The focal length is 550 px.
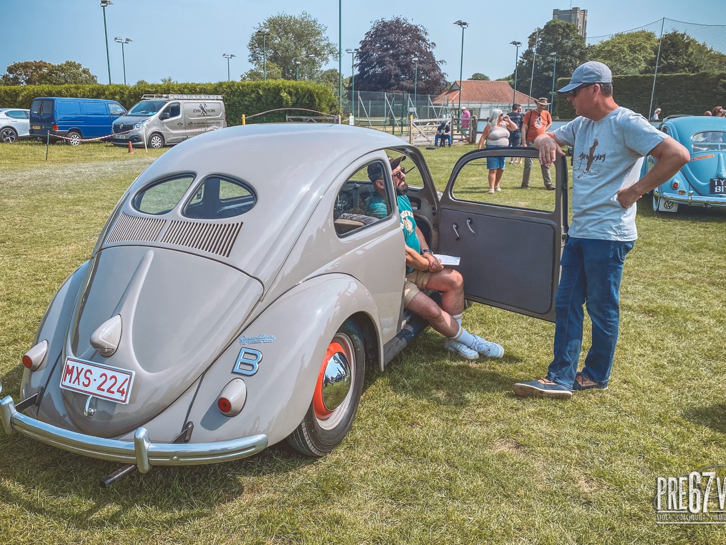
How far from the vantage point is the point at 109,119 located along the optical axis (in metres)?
21.6

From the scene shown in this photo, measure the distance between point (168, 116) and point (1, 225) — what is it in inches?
500

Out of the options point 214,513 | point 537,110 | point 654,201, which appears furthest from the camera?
point 537,110

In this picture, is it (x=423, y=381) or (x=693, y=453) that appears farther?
(x=423, y=381)

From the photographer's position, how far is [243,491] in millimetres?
2700

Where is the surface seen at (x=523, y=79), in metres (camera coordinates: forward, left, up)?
(75.05, -21.99, 26.41)

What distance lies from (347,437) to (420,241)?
1.70 metres

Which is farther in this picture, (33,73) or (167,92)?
(33,73)

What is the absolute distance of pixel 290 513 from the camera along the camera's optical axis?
255 centimetres

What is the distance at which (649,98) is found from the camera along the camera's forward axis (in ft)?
118

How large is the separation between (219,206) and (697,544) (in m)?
2.91

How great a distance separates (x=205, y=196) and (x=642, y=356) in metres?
3.49

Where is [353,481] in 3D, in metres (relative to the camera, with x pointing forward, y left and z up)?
(2.79, 0.05, -1.06)

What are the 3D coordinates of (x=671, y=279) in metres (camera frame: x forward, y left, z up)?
(6.15, -3.46, -0.08)

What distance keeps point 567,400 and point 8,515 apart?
125 inches

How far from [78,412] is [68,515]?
473 millimetres

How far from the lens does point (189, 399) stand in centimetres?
246

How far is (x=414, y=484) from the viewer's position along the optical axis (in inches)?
109

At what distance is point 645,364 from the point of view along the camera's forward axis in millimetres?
4170

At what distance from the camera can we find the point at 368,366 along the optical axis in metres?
3.94

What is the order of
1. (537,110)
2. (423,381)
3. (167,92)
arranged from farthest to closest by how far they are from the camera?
1. (167,92)
2. (537,110)
3. (423,381)

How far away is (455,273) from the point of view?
4132 millimetres

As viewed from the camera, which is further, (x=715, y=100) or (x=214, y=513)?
(x=715, y=100)
